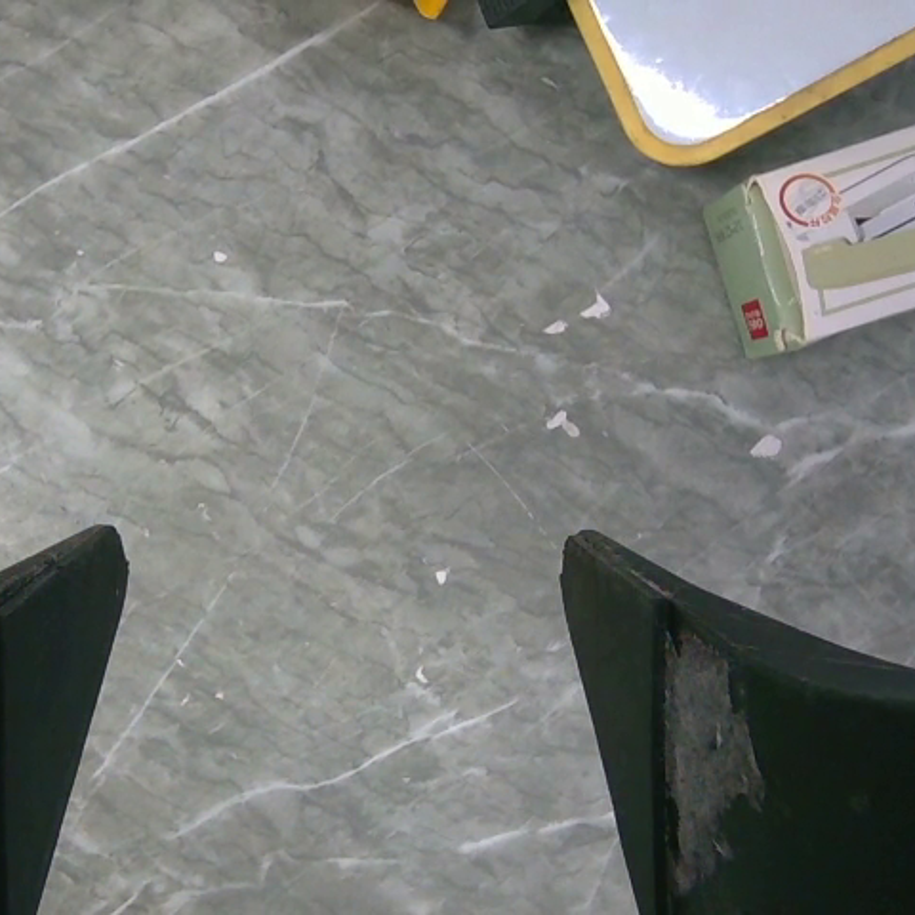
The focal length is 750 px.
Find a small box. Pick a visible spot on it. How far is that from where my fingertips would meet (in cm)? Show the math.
Where the fingertips would meet: at (355, 537), depth ~ 14.9 cm
Small box: at (845, 239), depth ~ 22.2 cm
Forward = object depth - fingertip depth = 22.2 - 14.9 = 7.3 cm
Right of the fingertips ~ 14.5 cm
Down from the fingertips ~ -8.0 cm
Distance = sqrt(forward**2 + right**2 + down**2) = sqrt(7.3**2 + 14.5**2 + (-8.0)**2) = 18.1 cm
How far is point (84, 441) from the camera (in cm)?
25.8
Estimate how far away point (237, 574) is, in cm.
26.1
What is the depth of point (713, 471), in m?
0.26
